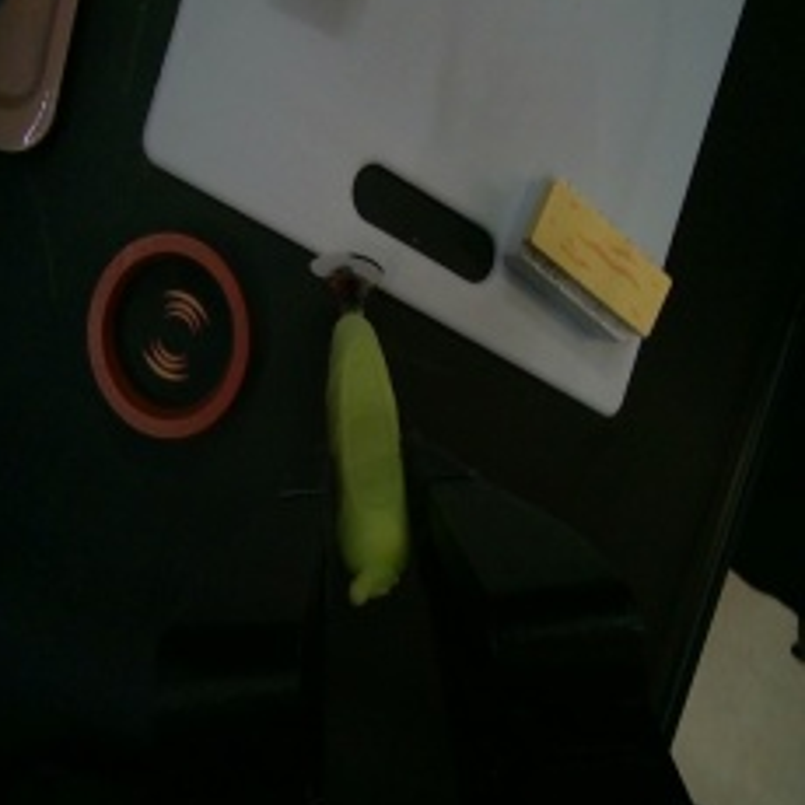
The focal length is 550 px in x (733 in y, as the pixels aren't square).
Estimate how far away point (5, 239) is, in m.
0.239
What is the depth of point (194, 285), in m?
0.254
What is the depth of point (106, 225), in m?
0.245
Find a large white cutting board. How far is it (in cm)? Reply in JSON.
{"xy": [481, 68], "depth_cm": 26.9}
